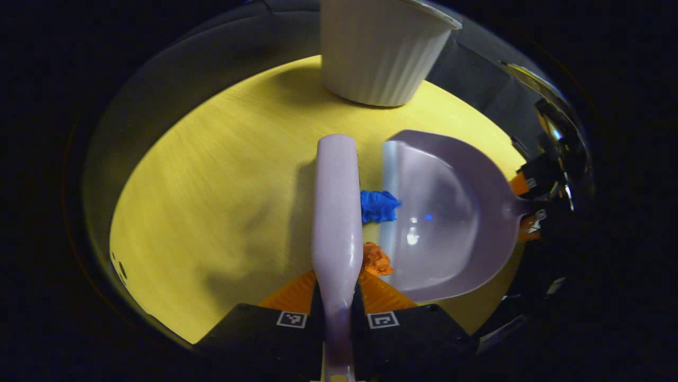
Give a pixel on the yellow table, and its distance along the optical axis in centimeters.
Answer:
(212, 185), 16.0 centimeters

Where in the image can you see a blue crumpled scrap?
[377, 206]

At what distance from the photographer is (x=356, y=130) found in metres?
0.198

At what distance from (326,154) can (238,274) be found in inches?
6.08

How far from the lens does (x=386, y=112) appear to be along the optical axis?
21.2 centimetres

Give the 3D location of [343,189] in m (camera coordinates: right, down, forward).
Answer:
(0.004, -0.004, 0.122)

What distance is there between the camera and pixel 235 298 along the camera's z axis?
11.8cm

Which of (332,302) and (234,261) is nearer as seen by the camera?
(332,302)

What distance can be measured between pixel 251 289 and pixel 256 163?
15.5 centimetres

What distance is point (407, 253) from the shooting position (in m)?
0.145

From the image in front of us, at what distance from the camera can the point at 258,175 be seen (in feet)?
0.558

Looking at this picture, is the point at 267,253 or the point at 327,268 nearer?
the point at 327,268

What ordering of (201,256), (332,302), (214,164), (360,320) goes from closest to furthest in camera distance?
(360,320) → (332,302) → (201,256) → (214,164)

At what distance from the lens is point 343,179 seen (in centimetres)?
12.6

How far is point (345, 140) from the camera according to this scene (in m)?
0.142

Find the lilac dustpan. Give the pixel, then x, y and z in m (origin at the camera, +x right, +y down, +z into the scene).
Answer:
[449,218], at (0.123, 0.030, 0.157)

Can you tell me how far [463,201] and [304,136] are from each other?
215 millimetres

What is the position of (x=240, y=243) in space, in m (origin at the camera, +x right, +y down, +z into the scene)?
(-0.096, 0.055, 0.140)

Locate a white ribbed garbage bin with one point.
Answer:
[379,48]

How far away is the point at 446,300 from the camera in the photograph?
12.2 cm

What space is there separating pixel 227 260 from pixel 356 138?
0.211m

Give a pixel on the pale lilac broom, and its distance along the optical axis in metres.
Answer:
(337, 212), 0.114 metres
